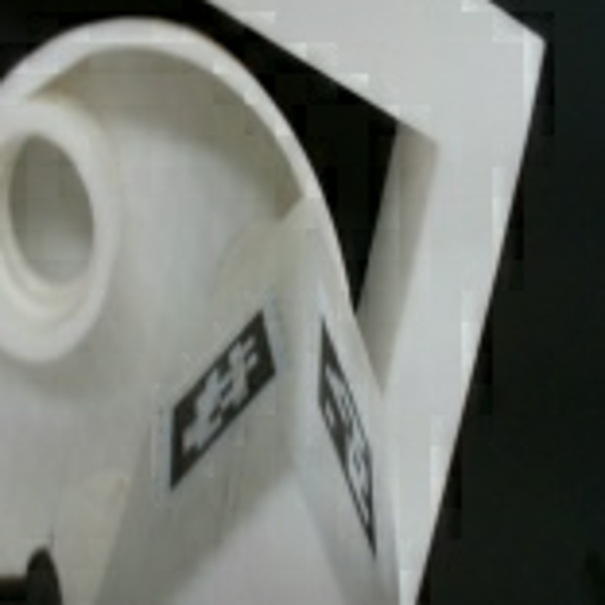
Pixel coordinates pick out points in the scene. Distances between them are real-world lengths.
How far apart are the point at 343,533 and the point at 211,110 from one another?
0.259ft

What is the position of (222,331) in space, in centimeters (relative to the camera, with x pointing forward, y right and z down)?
(12.4, -1.6, 0.3)

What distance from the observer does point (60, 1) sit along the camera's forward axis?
0.148 meters

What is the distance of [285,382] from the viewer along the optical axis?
0.093m

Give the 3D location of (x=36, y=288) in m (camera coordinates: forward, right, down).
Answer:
(0.143, -0.063, -0.002)

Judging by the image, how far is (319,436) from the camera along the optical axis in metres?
0.093

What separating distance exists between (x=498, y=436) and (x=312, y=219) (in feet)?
0.279

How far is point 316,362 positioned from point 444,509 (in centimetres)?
10.0

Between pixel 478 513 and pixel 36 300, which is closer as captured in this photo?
pixel 36 300

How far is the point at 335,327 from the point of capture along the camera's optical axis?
0.396 ft

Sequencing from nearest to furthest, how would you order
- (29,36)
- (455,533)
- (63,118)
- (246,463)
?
(246,463), (63,118), (29,36), (455,533)

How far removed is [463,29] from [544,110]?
4.9 cm

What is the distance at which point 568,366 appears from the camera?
0.616 feet

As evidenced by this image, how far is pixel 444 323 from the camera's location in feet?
0.485

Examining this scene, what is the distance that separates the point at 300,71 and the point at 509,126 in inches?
2.06

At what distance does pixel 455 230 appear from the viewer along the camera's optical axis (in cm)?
14.4

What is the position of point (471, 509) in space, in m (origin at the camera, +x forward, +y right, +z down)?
(0.190, 0.051, 0.036)

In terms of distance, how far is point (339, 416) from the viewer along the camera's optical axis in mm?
105

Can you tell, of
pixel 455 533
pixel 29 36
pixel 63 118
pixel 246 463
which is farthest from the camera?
pixel 455 533

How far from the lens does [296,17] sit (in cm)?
13.0

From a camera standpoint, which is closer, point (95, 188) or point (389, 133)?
point (95, 188)

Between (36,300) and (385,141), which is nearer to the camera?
(36,300)

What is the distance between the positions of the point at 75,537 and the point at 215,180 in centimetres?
5.8
